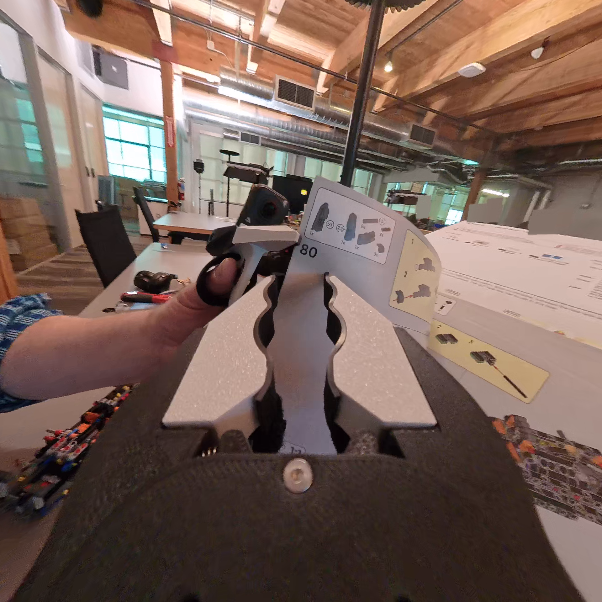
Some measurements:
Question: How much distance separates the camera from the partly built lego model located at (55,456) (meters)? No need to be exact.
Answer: 0.34

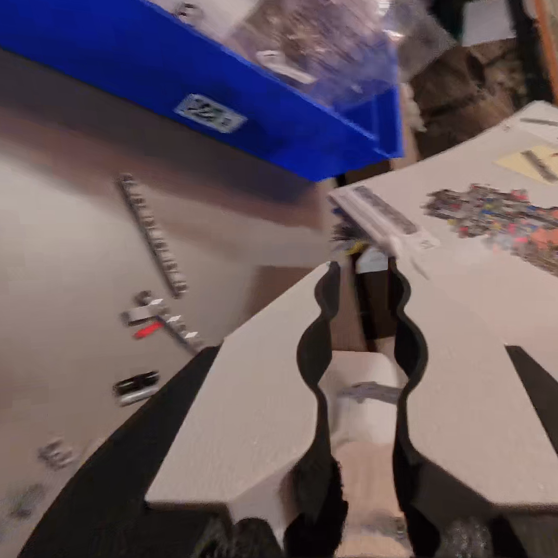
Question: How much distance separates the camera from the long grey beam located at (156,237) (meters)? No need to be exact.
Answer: 0.31

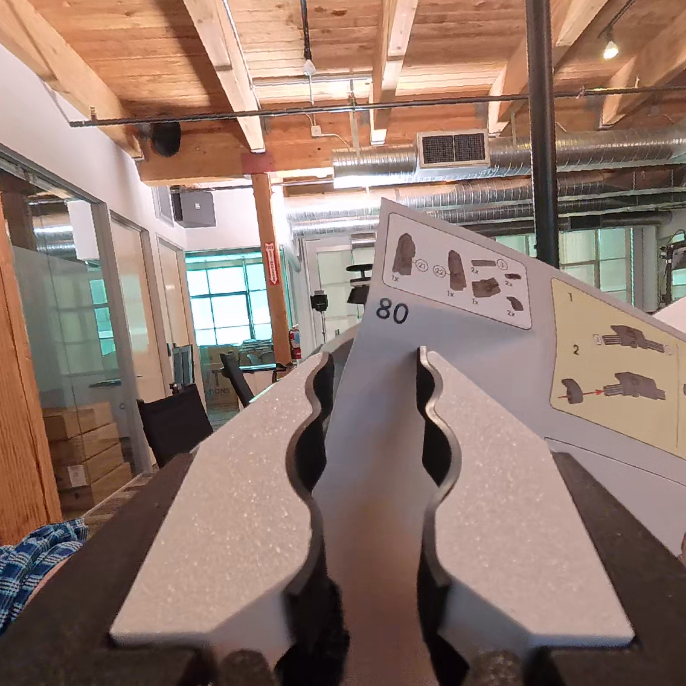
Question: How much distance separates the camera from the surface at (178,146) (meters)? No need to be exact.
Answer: 5.42

